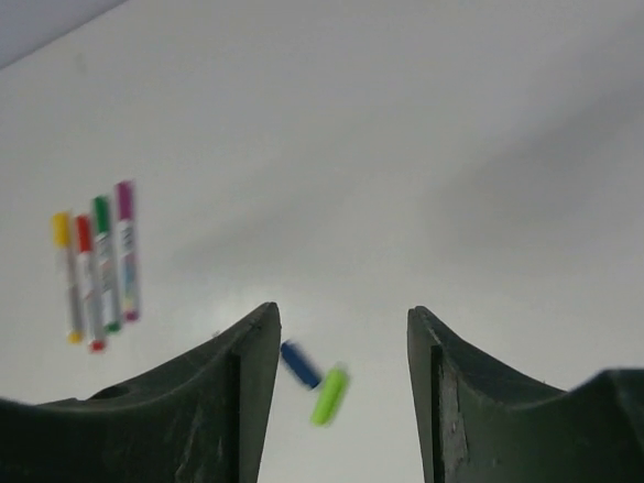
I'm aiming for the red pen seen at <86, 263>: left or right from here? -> left
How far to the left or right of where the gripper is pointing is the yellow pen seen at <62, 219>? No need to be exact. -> 12 inches left
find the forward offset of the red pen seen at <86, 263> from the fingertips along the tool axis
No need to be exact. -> 7 inches
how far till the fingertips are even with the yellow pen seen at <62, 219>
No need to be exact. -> 9 inches
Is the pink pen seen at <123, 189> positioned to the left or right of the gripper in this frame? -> left
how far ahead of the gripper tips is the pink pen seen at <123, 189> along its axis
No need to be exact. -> 10 inches
